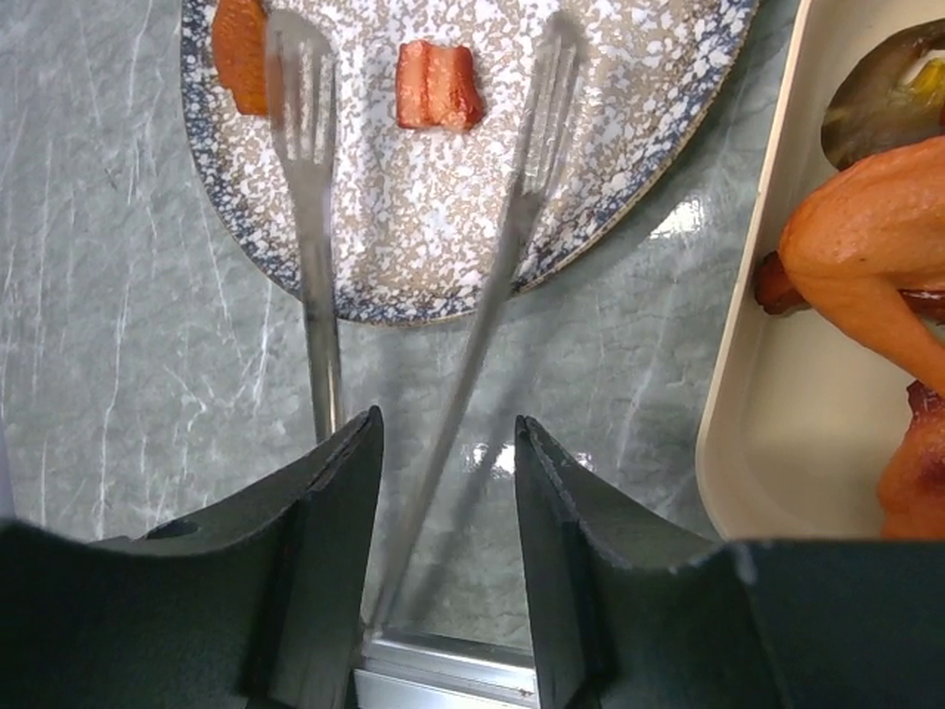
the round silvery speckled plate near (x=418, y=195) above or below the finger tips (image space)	above
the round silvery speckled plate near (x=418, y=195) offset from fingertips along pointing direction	13.1 centimeters
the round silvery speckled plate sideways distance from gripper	left: 1.8 centimeters
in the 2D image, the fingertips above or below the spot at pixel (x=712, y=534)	above
